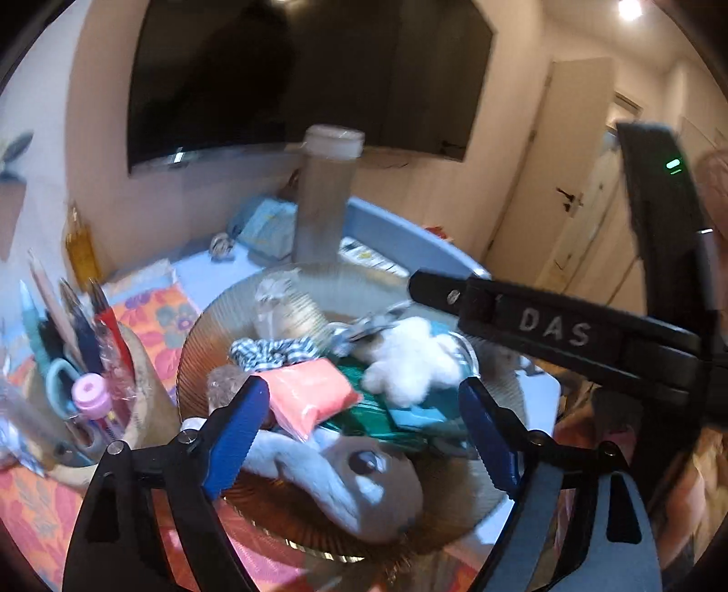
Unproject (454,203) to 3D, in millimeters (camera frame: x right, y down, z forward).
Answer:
(452, -489, 1251)

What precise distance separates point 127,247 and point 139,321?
161 millimetres

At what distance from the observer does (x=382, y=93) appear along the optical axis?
0.404 metres

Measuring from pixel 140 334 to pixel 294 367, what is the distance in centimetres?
20.2

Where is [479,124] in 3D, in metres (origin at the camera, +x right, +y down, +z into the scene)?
(0.534, -0.811, 0.997)

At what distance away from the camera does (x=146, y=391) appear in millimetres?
88

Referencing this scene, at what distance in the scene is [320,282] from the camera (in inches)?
11.51

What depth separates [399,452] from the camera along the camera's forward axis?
0.478 feet

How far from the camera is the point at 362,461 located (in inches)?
5.09

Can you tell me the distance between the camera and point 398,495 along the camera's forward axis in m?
0.122

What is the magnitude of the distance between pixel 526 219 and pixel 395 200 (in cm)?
156.4

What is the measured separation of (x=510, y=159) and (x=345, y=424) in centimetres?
208.9

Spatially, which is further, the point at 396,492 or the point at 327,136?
the point at 327,136

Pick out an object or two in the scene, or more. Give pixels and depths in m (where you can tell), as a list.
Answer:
- ribbed amber glass bowl (213,318)
- pink bag (309,394): 0.156 m
- white plush (409,359): 0.198 m
- plaid bow (275,354): 0.192 m
- grey plush dog (355,482): 0.120 m

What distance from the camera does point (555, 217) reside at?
4.991 ft

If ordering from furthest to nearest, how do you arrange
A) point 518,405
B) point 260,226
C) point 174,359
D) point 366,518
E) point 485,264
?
point 485,264 > point 260,226 > point 174,359 > point 518,405 > point 366,518

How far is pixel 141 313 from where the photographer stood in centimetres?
24.7

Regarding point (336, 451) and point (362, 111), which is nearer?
point (336, 451)
